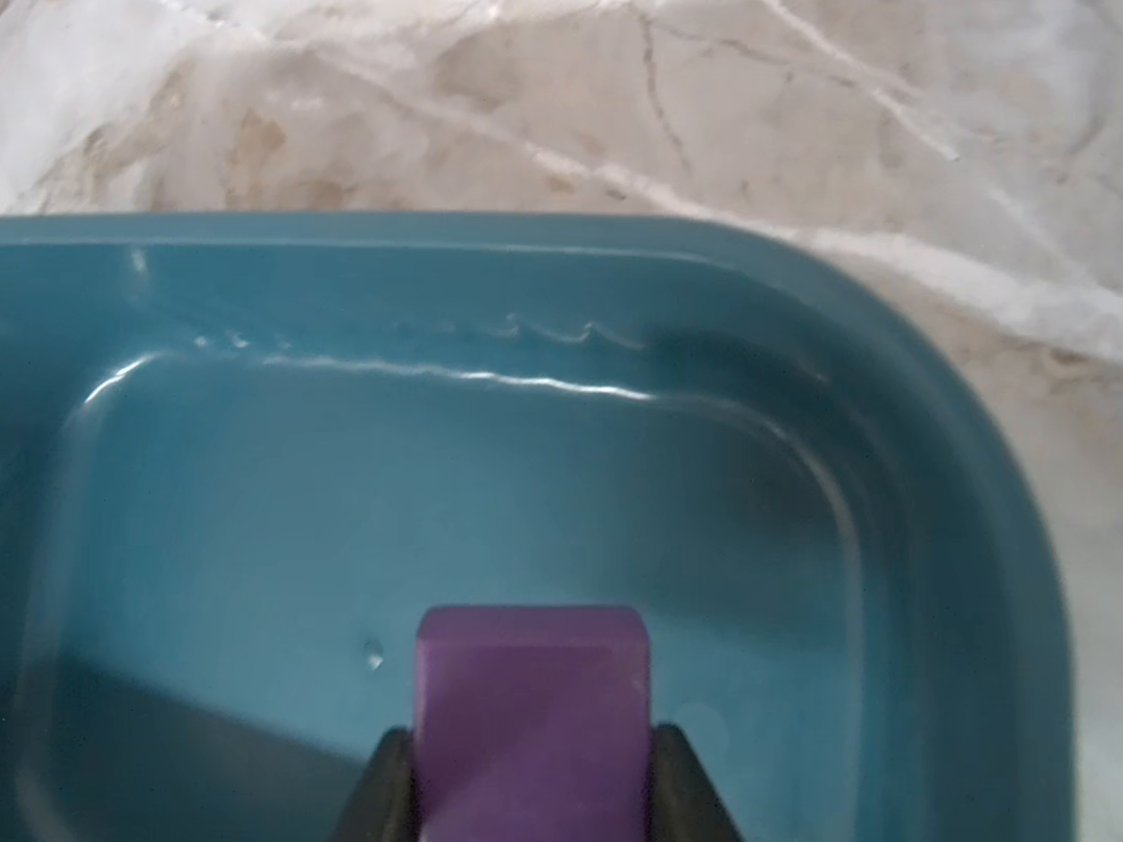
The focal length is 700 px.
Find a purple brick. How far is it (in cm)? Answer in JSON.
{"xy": [530, 679], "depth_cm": 8.1}
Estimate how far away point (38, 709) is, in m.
0.19
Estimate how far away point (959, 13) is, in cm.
14.8
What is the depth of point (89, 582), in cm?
19.2
